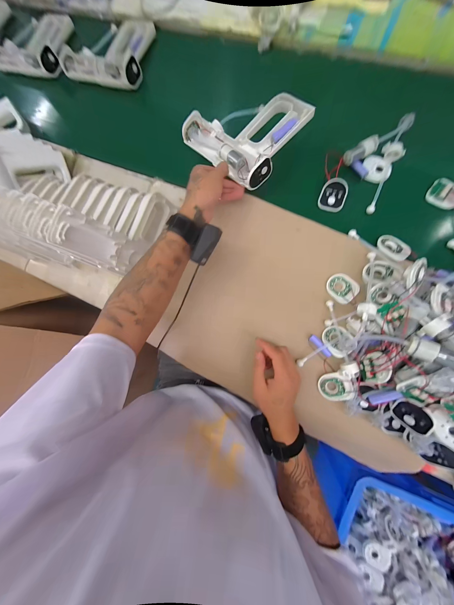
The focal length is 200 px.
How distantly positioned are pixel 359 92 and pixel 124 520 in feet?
2.676

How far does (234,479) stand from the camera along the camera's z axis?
10.14 inches

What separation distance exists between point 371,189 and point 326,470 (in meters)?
0.646

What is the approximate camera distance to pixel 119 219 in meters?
0.401

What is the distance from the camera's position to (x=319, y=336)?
400 mm

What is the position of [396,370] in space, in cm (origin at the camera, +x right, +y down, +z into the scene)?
(27.0, 10.7, 31.7)

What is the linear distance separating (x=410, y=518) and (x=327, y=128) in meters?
0.958

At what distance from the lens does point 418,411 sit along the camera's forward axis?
29.5cm

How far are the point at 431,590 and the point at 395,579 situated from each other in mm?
67

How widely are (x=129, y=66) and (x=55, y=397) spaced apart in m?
0.744

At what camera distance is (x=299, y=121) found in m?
0.374

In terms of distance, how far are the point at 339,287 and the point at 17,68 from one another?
1.089 m

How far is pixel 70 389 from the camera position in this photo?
8.55 inches

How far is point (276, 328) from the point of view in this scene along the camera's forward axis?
1.360ft

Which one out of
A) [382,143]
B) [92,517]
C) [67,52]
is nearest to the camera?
[92,517]

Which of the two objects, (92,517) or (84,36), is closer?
(92,517)

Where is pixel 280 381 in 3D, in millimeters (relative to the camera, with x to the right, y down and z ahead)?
(89, 131, 329)

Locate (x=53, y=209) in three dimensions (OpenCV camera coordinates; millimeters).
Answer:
(-266, -143, 305)

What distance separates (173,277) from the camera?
0.344 meters

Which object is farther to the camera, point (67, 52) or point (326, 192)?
point (67, 52)

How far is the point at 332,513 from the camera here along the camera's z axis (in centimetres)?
43.7

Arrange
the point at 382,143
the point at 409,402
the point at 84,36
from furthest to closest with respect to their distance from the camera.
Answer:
the point at 84,36, the point at 382,143, the point at 409,402
